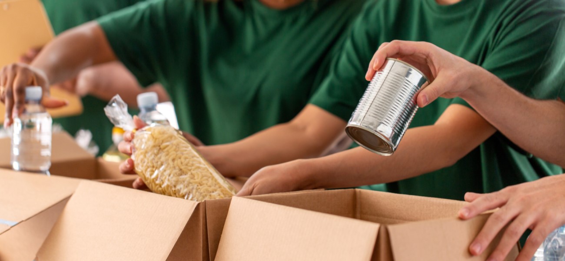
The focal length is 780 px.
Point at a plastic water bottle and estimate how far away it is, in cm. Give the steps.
Position in the image: (33, 135)
Opposite edges: (30, 171), (34, 86)
Span in the image = sqrt((34 - 30)^2 + (171 - 86)^2) = 85 px
Actual span: about 17.1 cm
Depth = focal length * actual span / span in the image = 780 * 17.1 / 85 = 156.9 cm
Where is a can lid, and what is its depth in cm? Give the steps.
Position in the image: (370, 140)
Opposite edges: (345, 127), (393, 152)
Span in the image = sqrt((393 - 345)^2 + (152 - 127)^2) = 54 px
Actual span: about 7.4 cm
Depth = focal length * actual span / span in the image = 780 * 7.4 / 54 = 106.9 cm
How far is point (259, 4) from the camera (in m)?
2.06
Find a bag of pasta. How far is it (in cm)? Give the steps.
Position in the image: (169, 160)
Opposite edges: (104, 109), (226, 197)
Span in the image = sqrt((226 - 104)^2 + (197 - 109)^2) = 150 px
Actual span: about 23.4 cm
Depth = focal length * actual span / span in the image = 780 * 23.4 / 150 = 121.7 cm
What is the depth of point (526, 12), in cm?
131.7
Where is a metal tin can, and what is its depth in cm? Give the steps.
Position in the image: (386, 108)
Opposite edges: (367, 148), (407, 64)
Span in the image = sqrt((407 - 367)^2 + (148 - 64)^2) = 93 px
Actual span: about 12.0 cm
Depth = focal length * actual span / span in the image = 780 * 12.0 / 93 = 100.6 cm
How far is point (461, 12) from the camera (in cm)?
144.0
